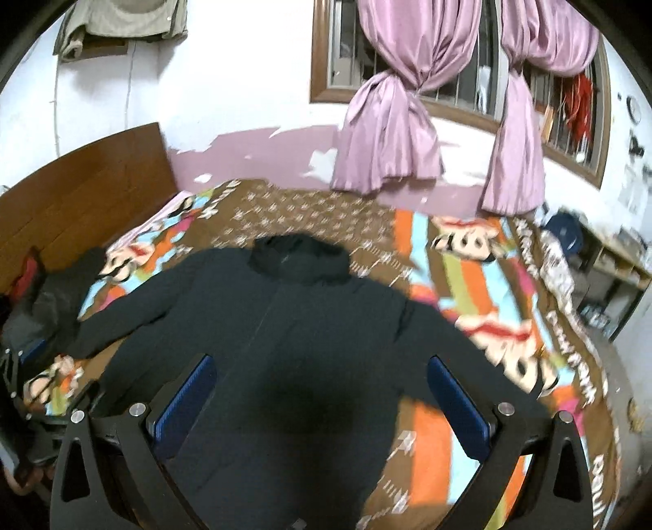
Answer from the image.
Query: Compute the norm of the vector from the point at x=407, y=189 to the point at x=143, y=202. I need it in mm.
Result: ~1344 mm.
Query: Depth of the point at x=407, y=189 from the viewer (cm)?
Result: ~110.8 cm.
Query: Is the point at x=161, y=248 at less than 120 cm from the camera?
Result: Yes.
